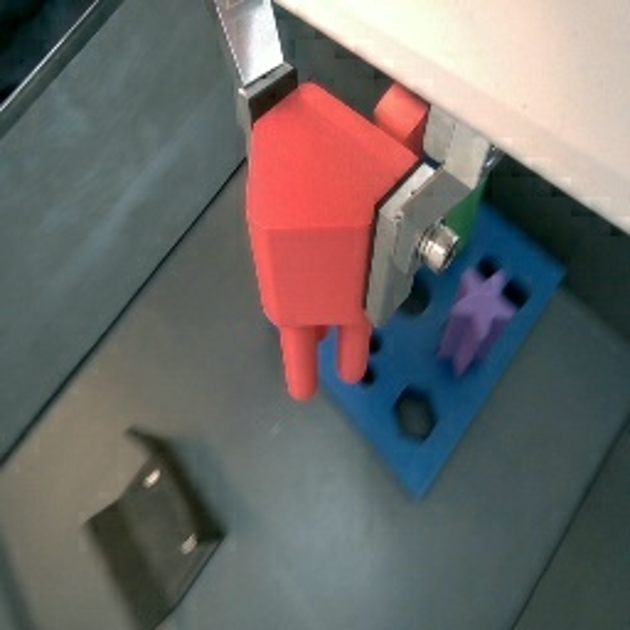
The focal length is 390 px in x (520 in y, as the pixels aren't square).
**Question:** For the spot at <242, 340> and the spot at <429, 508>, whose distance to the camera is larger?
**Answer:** the spot at <242, 340>

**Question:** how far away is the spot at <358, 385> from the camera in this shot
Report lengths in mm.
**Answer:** 398 mm

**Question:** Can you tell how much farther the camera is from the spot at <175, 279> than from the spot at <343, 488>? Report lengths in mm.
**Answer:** 110 mm

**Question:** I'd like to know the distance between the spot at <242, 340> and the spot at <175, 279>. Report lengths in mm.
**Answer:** 125 mm

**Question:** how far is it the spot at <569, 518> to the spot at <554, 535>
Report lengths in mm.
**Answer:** 20 mm

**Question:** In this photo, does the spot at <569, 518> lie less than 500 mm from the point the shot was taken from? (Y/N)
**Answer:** Y

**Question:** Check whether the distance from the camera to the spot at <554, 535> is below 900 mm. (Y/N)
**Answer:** Y

